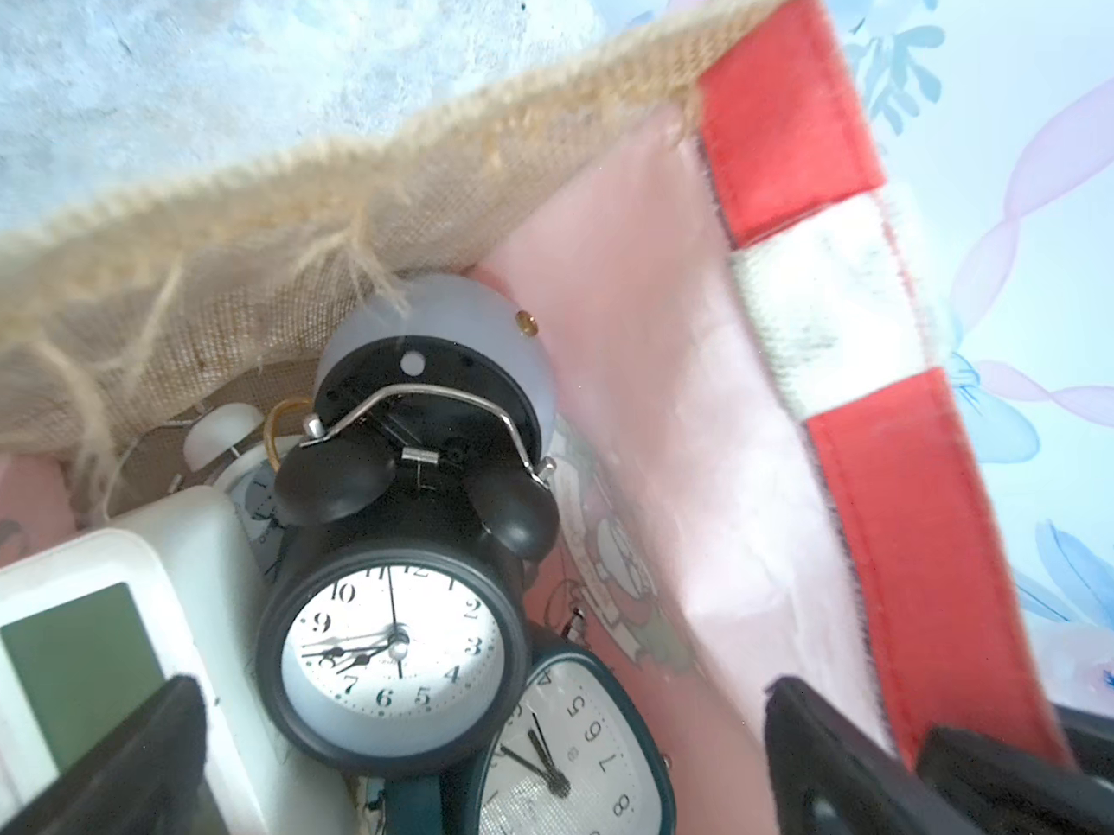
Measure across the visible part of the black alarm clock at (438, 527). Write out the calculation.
Real size: about 8.2 cm
Edges: (277, 511), (554, 540)
Size in pixels = sqrt((554 - 277)^2 + (540 - 511)^2) = 279 px
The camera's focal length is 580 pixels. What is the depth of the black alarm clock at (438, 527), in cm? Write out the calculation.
Depth = focal length * real size / size in pixels = 580 * 8.2 / 279 = 17.0 cm
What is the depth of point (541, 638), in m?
0.21
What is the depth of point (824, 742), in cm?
7.7
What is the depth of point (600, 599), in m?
0.23
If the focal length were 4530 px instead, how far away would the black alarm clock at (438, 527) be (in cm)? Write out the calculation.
Depth = focal length * real size / size in pixels = 4530 * 8.2 / 279 = 133.1 cm
